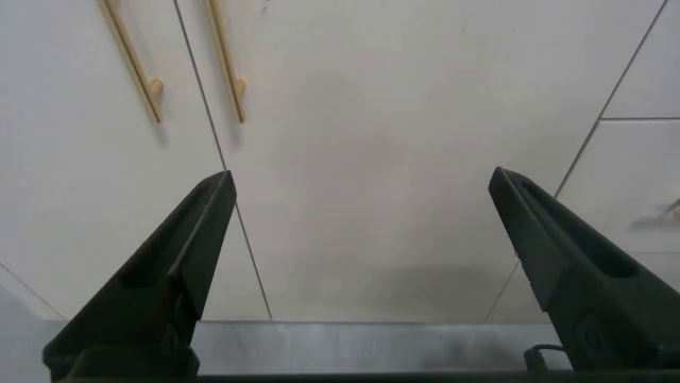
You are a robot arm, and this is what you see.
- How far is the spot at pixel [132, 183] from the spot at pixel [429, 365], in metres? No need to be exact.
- The distance is about 0.65 metres.
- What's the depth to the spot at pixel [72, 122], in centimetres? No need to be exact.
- 35 centimetres from the camera.
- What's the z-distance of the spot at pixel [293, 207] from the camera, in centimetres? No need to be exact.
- It's 44 centimetres away.
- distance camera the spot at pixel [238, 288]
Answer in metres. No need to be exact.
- It's 0.59 metres away.
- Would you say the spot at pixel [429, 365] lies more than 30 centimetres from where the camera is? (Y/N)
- Y
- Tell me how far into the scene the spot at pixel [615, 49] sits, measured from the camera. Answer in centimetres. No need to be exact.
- Approximately 29 centimetres.
